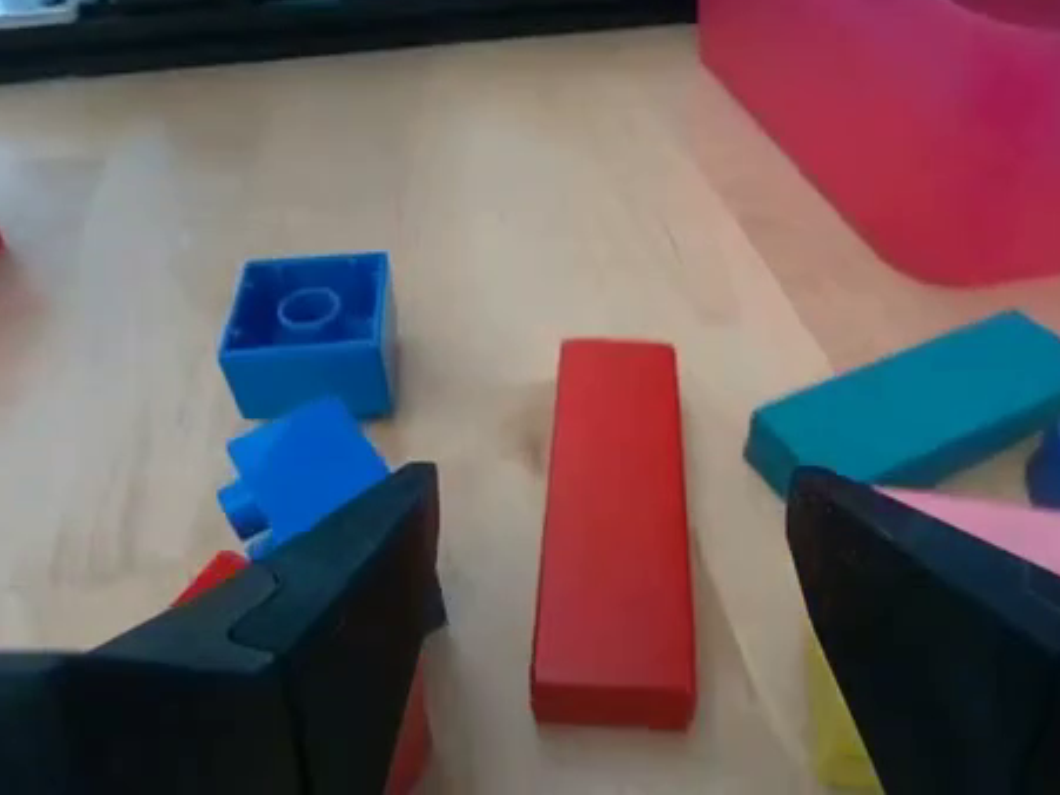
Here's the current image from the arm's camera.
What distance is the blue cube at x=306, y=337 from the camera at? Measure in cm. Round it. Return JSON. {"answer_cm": 16}
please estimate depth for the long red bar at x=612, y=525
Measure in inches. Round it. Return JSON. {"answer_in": 5}
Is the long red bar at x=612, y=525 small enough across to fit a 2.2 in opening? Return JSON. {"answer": true}
